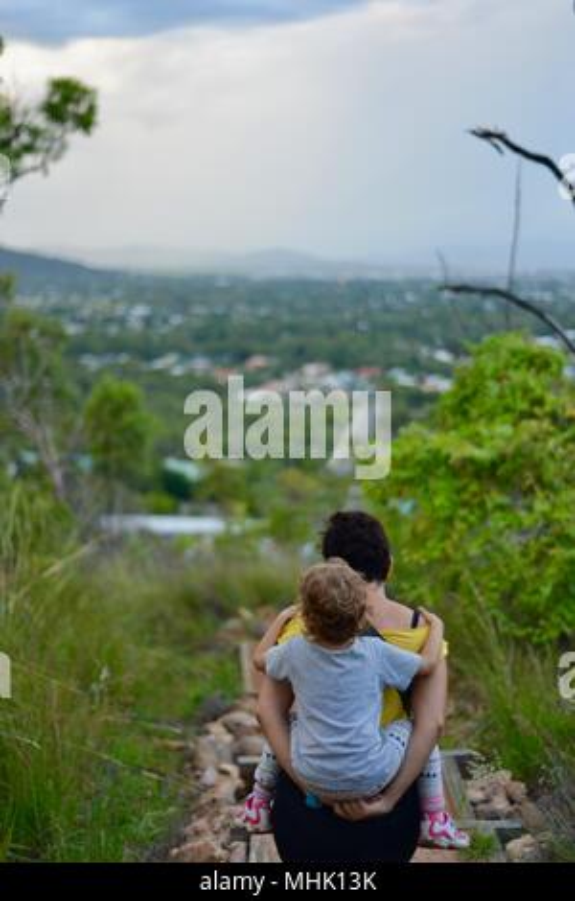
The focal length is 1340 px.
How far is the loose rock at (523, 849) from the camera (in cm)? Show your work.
Endpoints: (505, 848), (541, 848)
True size ≈ 10.1 cm
Size in the image = 541 - 505 = 36 px
Distance from the camera = focal length · true size / size in the image = 1340 · 10.1 / 36 = 375.9 cm
